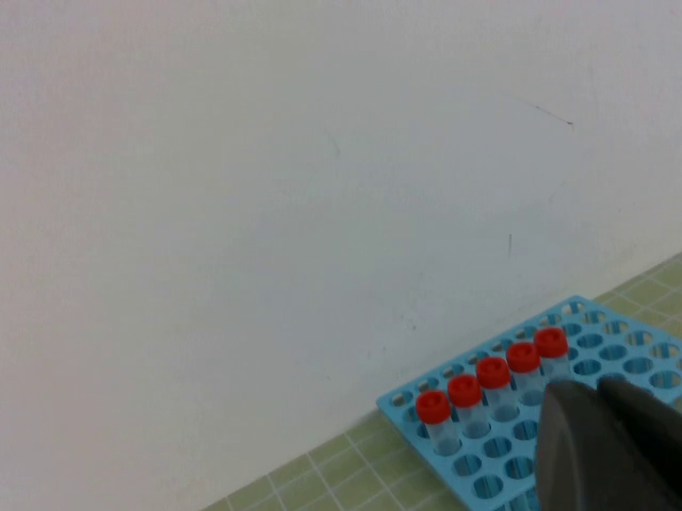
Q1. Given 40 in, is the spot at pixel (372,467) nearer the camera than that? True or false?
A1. True

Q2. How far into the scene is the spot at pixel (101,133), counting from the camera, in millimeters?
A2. That's 585 mm.

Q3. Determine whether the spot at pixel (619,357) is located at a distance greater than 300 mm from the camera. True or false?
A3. True

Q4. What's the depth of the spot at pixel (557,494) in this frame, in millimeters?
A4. The depth is 103 mm.

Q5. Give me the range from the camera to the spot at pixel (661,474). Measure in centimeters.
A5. The depth is 8.8 cm.

